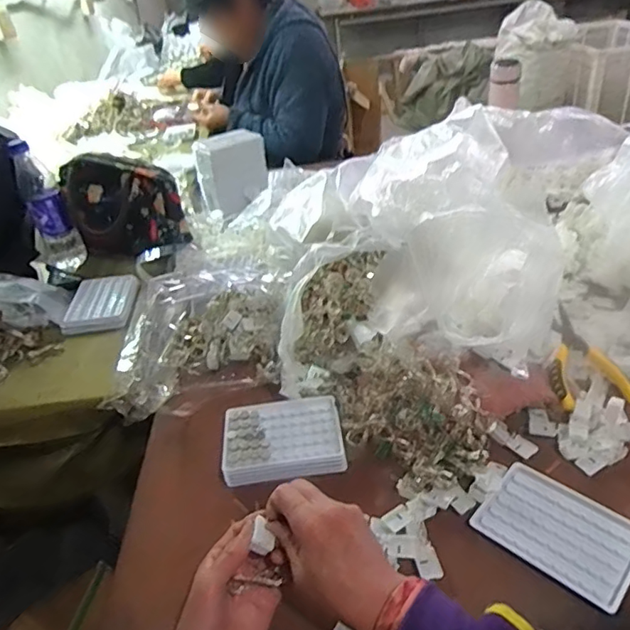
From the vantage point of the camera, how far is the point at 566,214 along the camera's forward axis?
0.982 m

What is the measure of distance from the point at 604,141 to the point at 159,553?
108.3 centimetres

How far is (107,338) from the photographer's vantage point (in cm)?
80.2

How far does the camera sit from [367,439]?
597mm

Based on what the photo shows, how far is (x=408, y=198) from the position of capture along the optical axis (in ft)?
1.884

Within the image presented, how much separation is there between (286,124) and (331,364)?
1.012 m

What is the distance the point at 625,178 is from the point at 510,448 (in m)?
0.507

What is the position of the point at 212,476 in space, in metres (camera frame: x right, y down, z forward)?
(-0.113, 0.177, 0.586)

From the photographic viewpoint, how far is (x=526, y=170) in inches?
44.12

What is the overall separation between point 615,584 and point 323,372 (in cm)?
38.3

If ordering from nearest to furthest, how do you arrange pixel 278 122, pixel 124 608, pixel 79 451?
1. pixel 124 608
2. pixel 79 451
3. pixel 278 122

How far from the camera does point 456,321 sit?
2.178ft

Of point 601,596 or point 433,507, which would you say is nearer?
point 601,596

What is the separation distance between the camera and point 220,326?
2.541ft

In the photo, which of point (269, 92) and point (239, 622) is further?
point (269, 92)

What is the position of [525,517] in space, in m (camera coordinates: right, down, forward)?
(0.201, 0.193, 0.510)

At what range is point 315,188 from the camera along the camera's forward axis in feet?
2.605

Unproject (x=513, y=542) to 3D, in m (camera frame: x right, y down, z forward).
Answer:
(0.182, 0.208, 0.489)

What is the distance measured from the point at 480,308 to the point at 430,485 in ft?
0.780

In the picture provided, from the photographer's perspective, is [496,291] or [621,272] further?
[621,272]

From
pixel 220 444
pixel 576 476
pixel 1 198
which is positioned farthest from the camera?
pixel 1 198

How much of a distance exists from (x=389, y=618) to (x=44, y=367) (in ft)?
1.934

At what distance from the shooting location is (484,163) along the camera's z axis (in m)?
0.624
